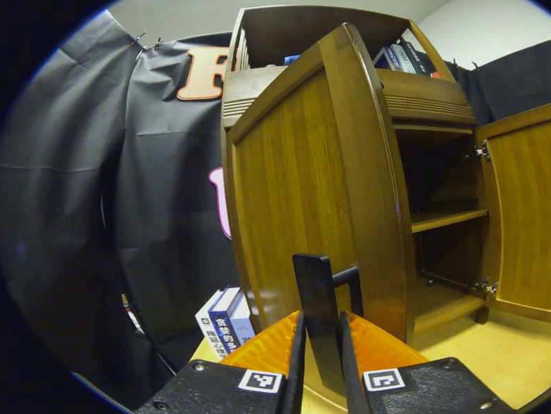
I want to know how far the spot at (388,78) is from the camera.
a. 33.0 centimeters b. 18.1 centimeters c. 10.0 centimeters d. 60.0 centimeters
Answer:
a
I'd like the distance from the camera to the spot at (190,347).
a. 57.0 centimeters b. 558.0 centimeters c. 122.0 centimeters d. 260.9 centimeters
Answer:
a
Is the spot at (384,112) farther from the camera than the spot at (478,76), or is it the other way around?
a. the spot at (478,76) b. the spot at (384,112)
Answer:
a
How far from the camera would you say the spot at (151,239) is?
a. 114.2 centimeters b. 56.4 centimeters c. 231.2 centimeters
Answer:
b
Quick check: how far is the spot at (151,239) from the spot at (388,78)?
a. 72.4 centimeters b. 34.5 centimeters
Answer:
a
How far is the spot at (178,299) to the spot at (190,347)?
a. 20.7 centimeters b. 14.5 centimeters c. 29.6 centimeters
Answer:
a
Looking at this photo, what's the depth of the spot at (195,250)?
a. 64.4 centimeters b. 35.7 centimeters
Answer:
a
